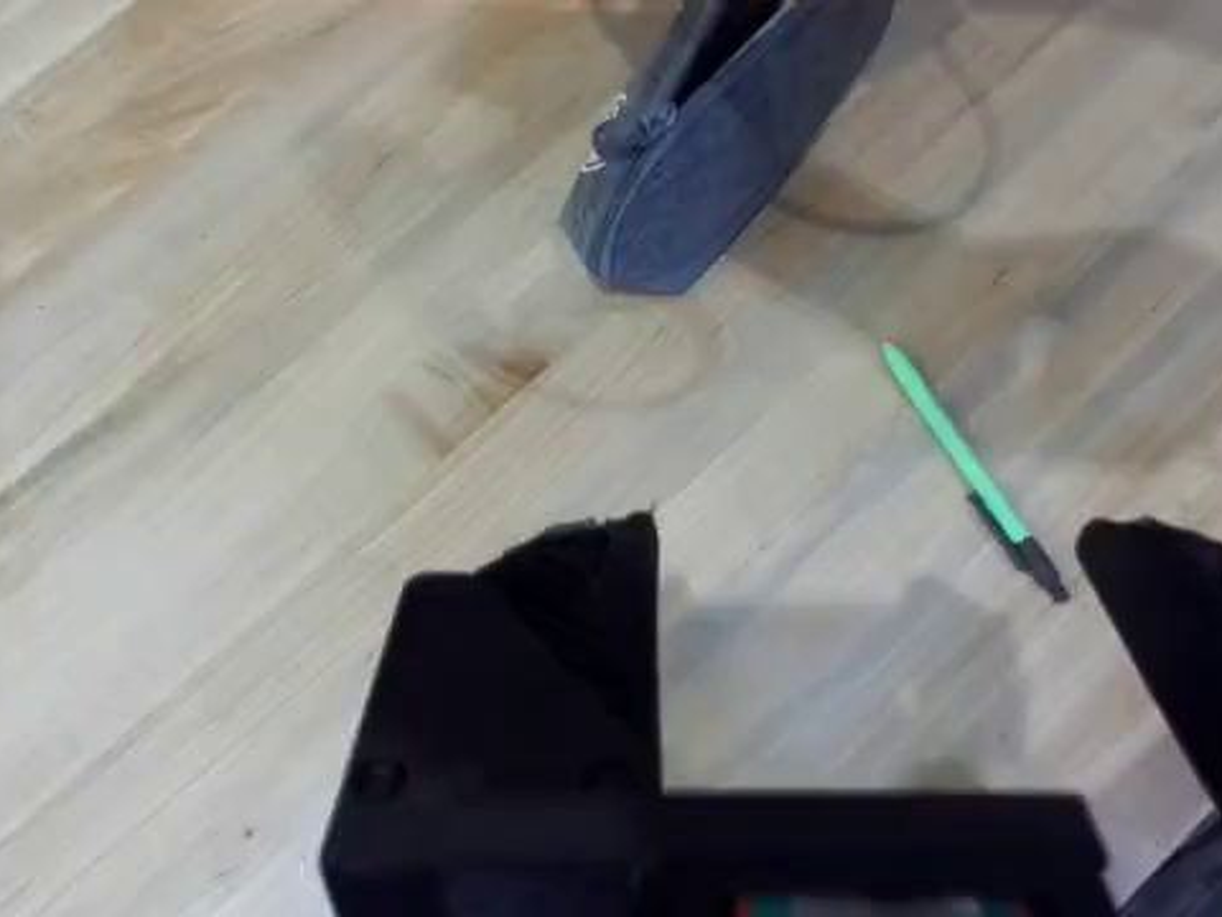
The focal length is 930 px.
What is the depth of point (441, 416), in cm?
46.1
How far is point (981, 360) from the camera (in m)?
0.457
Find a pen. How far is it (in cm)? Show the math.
Position in the image: (968, 472)
Opposite edges: (883, 345), (1058, 599)
Size in the image = √((1058 - 883)² + (599 - 345)²) = 308 px
Physical size ≈ 14.4 cm
Depth = focal length × physical size / size in the image = 930 × 14.4 / 308 = 43.5 cm
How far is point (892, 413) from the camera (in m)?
0.453
